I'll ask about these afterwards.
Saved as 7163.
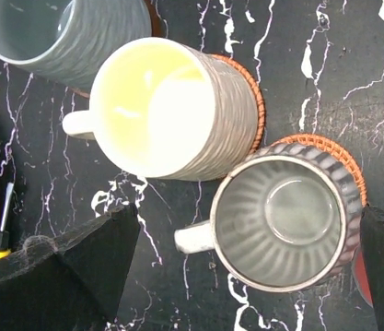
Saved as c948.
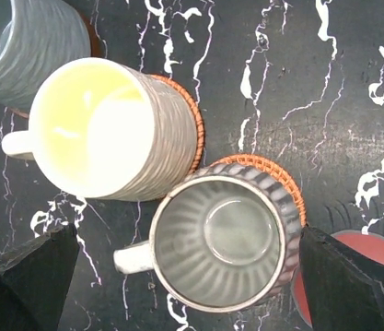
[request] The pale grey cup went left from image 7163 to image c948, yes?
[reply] Yes.
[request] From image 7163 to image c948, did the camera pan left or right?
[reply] Right.
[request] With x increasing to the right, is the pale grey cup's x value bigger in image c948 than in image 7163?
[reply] No.
